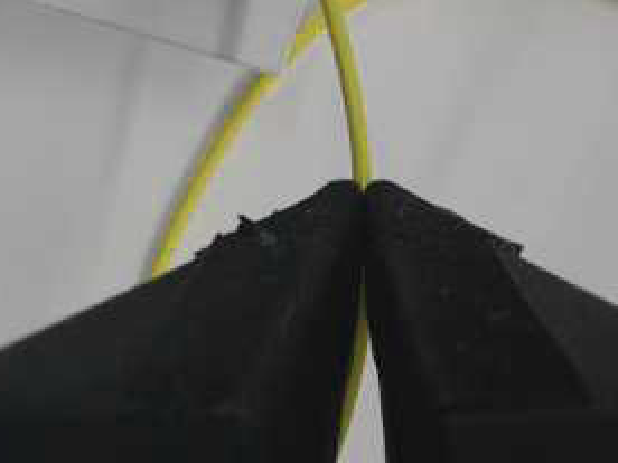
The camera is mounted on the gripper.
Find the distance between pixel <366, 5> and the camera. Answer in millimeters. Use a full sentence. The depth of pixel <366, 5> is 213 mm.
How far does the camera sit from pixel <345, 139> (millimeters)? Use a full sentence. Measured from the camera, pixel <345, 139> is 222 mm away.
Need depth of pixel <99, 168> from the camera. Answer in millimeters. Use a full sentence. From the viewpoint of this photo, pixel <99, 168> is 220 mm away.
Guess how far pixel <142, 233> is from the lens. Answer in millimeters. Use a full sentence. Along the camera's viewing axis, pixel <142, 233> is 225 mm out.
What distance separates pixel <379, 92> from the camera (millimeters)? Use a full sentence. From the lens, pixel <379, 92> is about 219 mm away.
